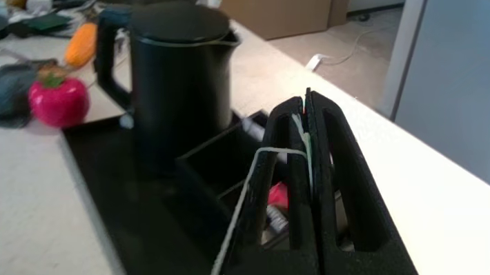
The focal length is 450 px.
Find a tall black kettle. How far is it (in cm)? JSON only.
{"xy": [182, 38], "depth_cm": 48.9}
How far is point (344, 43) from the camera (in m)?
3.050
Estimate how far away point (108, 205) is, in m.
0.523
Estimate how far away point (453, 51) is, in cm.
168.9
